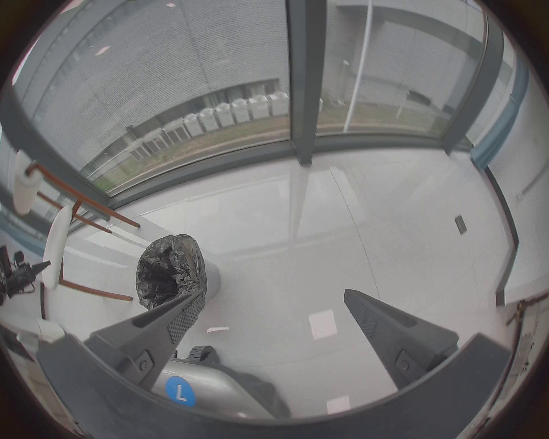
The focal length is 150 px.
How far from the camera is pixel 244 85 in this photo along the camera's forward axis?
1.545 feet

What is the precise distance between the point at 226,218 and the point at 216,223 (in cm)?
5.1

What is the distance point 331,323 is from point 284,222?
0.437 meters

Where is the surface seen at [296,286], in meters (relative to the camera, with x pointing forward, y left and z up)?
(0.524, -0.080, -0.245)

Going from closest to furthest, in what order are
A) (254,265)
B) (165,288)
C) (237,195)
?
(165,288), (254,265), (237,195)

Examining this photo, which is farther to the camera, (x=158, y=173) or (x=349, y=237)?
(x=158, y=173)

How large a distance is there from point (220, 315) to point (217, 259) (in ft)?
0.742

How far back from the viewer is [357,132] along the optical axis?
752 mm

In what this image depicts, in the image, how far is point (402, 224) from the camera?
1.872 ft

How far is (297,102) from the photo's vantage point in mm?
508

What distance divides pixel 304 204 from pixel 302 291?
0.362 meters

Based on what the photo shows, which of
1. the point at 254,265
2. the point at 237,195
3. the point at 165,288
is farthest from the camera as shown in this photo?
the point at 237,195

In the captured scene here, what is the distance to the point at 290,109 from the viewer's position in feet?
1.955

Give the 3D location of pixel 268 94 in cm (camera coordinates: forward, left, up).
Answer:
(52.6, 2.5, 53.9)

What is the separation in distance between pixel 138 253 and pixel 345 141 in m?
1.304

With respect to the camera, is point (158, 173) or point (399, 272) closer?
point (399, 272)

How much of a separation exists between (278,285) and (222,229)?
0.336 metres

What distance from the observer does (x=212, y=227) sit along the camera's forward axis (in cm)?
64.9

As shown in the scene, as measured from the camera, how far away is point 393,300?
0.452 metres

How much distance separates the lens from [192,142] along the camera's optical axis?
25.54 inches

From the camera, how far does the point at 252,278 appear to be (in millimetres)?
548

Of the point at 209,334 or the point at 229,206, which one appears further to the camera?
the point at 229,206

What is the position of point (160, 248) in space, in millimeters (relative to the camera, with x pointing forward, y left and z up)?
(376, 340, -86)
